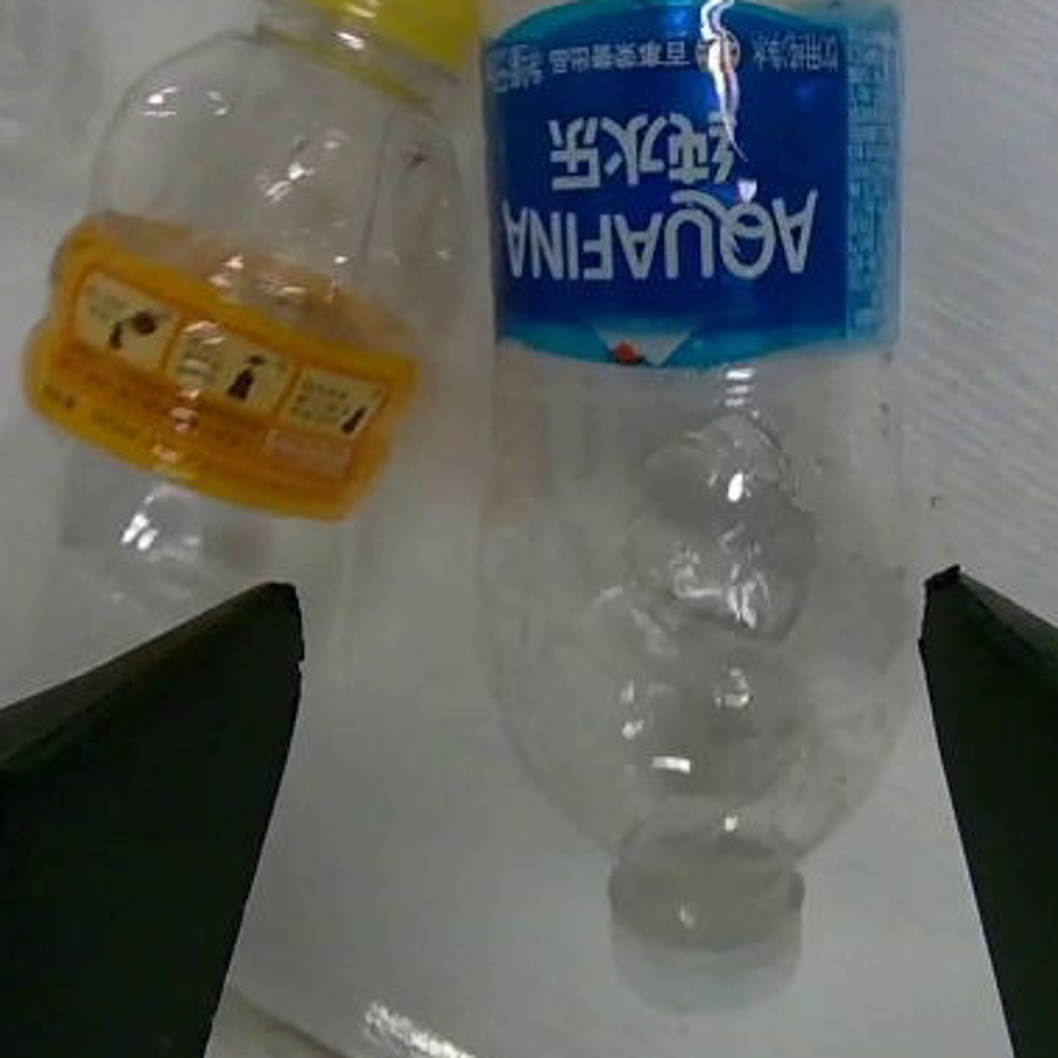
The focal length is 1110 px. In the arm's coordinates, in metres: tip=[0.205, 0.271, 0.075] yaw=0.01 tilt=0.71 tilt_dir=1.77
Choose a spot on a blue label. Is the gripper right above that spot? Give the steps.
Blue label: at (690, 146)
Where the gripper would land: (663, 523)
Offset right in the image ~ 0.012 m
Offset up in the image ~ 0.058 m
Image right, in the arm's axes = (cos(yaw), sin(yaw)) = (cos(0.01), sin(0.01)) = (1.000, 0.010)
Image up, in the arm's axes = (-sin(yaw), cos(yaw)) = (-0.010, 1.000)
Move = offset right * image right + offset up * image up = 0.012 * (1.000, 0.010) + 0.058 * (-0.010, 1.000) = (0.011, 0.058) m
Target = tip + move = (0.205, 0.271) + (0.011, 0.058) = (0.216, 0.329) m
Distance to move = sqrt(0.011**2 + 0.058**2) = 0.059 m
Lined up (within 0.02 m)? 0.059 >= 0.02, so no
